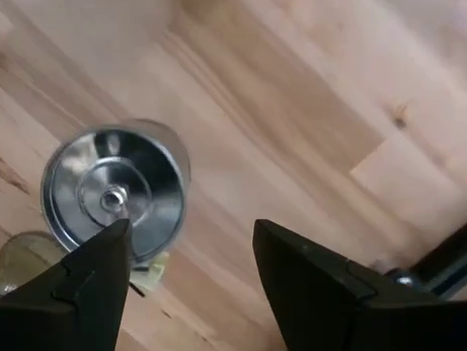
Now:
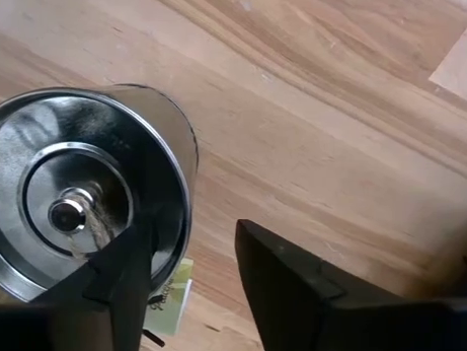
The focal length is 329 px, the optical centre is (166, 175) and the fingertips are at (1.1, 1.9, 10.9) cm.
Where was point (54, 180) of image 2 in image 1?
[106, 178]
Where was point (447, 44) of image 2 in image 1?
[364, 153]
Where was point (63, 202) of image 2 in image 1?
[111, 193]
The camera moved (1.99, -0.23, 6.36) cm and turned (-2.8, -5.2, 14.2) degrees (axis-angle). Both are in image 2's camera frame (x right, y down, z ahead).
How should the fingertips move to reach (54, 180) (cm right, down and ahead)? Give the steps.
Match in image 1: (106, 178)
Lens distortion: small
With the camera's turn undone = (106, 178) rotated by (2.8, 5.2, -14.2) degrees = (137, 173)
Parallax in x = 137 − 54 = 83 px
Pixels from centre = 137 − 166 = -29 px
Depth = (focal length × move right − pixels from centre × move ahead) / parallax = (329 × 1.99 − (-29) × 6.36) / 83 = (654.71 − (-184.44)) / 83 = 839.15 / 83 = 10.1 cm
Right of the camera = (x − centre x) × depth / focal length = (54 − 166) × 10.1 / 329 = -3.4 cm
Down from the camera = (y − centre y) × depth / focal length = (180 − 175) × 10.1 / 329 = 0.2 cm
Offset = (right, down, depth) − fingertips = (-3.4, 0.2, 10.1) − (1.1, 1.9, 10.9) = (-4.5, -1.7, -0.8) cm
Between the fingers? no
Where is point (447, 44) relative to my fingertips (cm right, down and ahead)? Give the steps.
Match in image 1: (364, 153)
Lens distortion: small
With the camera's turn undone = (364, 153) rotated by (2.8, 5.2, -14.2) degrees = (394, 80)
Parallax in x = 394 − 447 = -53 px
Pixels from centre = 394 − 166 = 228 px
Depth = (focal length × move right − pixels from centre × move ahead) / parallax = (329 × 1.99 − 228 × 6.36) / (-53) = (654.71 − 1450.08) / (-53) = -795.37 / (-53) = 15.0 cm
Right of the camera = (x − centre x) × depth / focal length = (447 − 166) × 15.0 / 329 = 12.8 cm
Down from the camera = (y − centre y) × depth / focal length = (44 − 175) × 15.0 / 329 = -6.0 cm
Offset = (right, down, depth) − fingertips = (12.8, -6.0, 15.0) − (1.1, 1.9, 10.9) = (11.7, -7.9, 4.1) cm
Between the fingers? no
